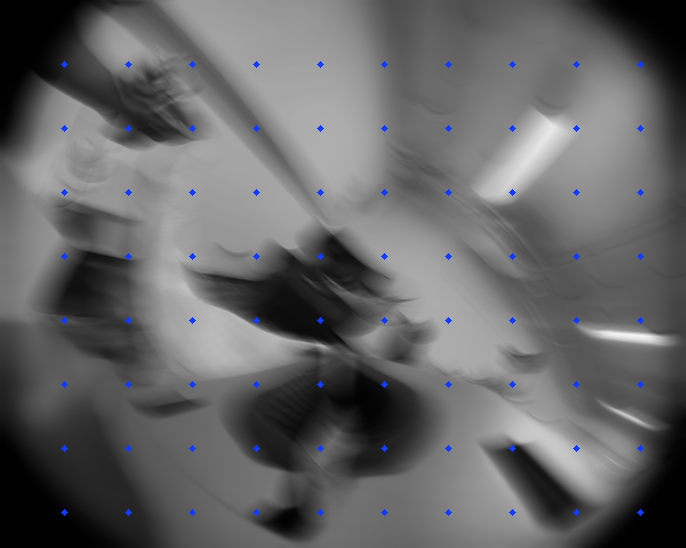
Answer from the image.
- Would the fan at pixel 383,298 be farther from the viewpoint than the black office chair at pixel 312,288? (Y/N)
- Y
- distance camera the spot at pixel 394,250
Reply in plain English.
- 2.91 meters or so.
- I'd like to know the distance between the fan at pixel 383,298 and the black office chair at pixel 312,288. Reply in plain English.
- 2.06 meters
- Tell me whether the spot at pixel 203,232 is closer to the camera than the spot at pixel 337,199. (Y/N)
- Y
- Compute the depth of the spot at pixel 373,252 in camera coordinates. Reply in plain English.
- Roughly 3.00 meters from the viewpoint.
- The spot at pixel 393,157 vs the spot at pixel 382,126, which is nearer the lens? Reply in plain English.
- It looks like the spot at pixel 382,126 is nearer.
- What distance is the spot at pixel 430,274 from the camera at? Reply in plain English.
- I'd estimate 2.72 meters.
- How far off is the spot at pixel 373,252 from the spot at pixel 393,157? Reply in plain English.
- My estimate is 1.66 meters.
